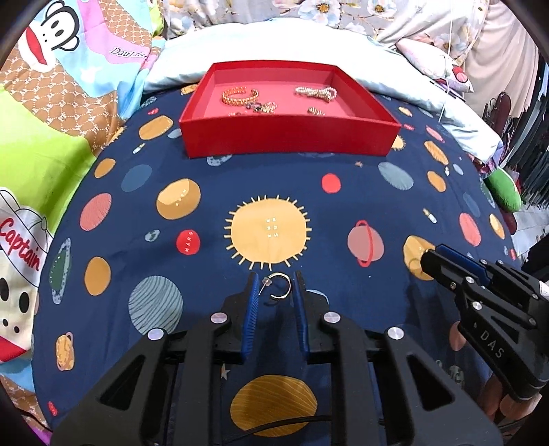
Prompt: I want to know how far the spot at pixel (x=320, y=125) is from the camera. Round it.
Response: Around 19cm.

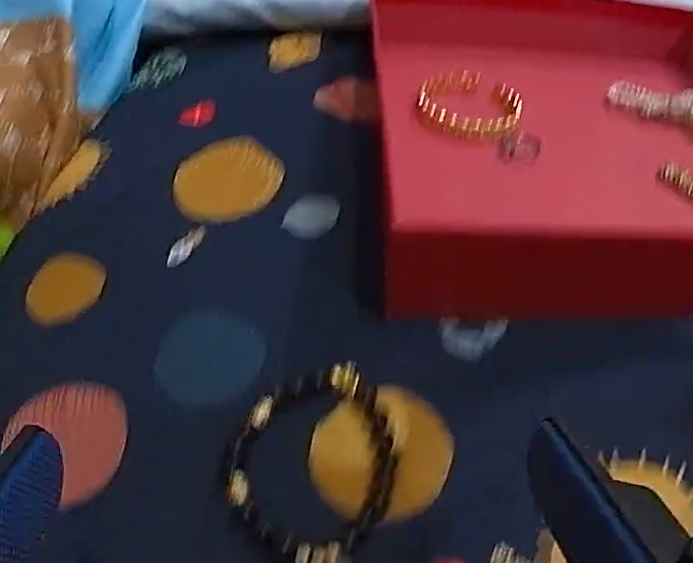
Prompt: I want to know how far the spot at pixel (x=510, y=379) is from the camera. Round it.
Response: Around 22cm.

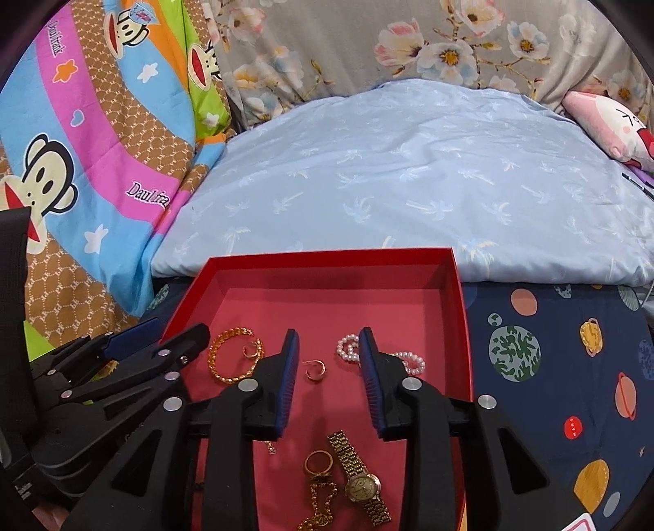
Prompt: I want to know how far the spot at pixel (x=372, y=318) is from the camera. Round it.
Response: Around 21cm.

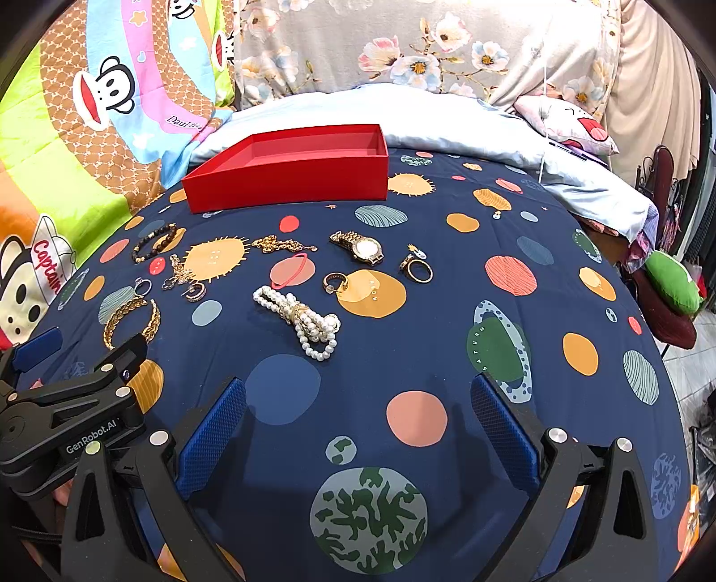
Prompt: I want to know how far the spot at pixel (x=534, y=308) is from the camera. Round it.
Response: Around 17cm.

